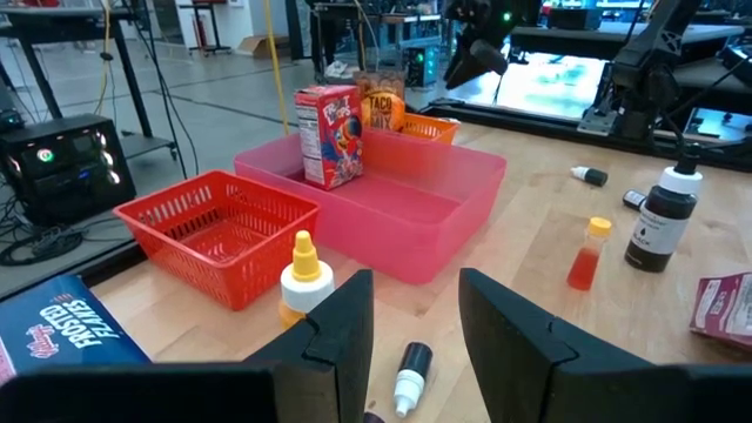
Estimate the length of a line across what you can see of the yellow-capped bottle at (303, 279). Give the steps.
Physical size ≈ 2.6 cm
Endpoints: (281, 278), (332, 282)
Apparent size = √((332 - 281)² + (282 - 278)²) = 51 px
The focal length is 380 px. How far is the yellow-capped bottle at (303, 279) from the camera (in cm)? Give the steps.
Distance from the camera = focal length · physical size / apparent size = 380 · 2.6 / 51 = 19.4 cm
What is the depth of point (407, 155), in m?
0.500
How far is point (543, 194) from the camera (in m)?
0.492
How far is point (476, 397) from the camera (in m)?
0.241
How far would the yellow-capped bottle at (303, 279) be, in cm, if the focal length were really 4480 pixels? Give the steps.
Distance from the camera = focal length · physical size / apparent size = 4480 · 2.6 / 51 = 228.4 cm
